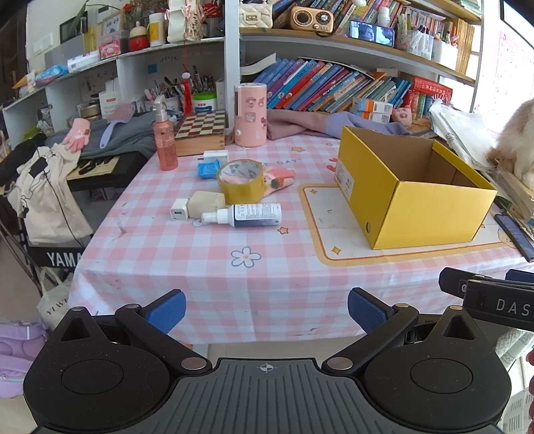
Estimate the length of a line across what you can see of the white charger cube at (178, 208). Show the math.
Real size ≈ 3.5 cm
Opposite edges: (178, 198), (179, 220)
Apparent size = sqrt((179 - 178)^2 + (220 - 198)^2) = 22 px
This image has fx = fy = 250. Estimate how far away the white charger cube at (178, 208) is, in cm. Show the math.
Depth = focal length * real size / apparent size = 250 * 3.5 / 22 = 39.8 cm
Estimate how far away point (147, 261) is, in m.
0.315
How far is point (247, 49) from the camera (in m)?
0.789
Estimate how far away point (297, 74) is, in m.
0.712
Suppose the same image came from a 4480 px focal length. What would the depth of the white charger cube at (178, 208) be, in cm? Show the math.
Depth = focal length * real size / apparent size = 4480 * 3.5 / 22 = 712.7 cm
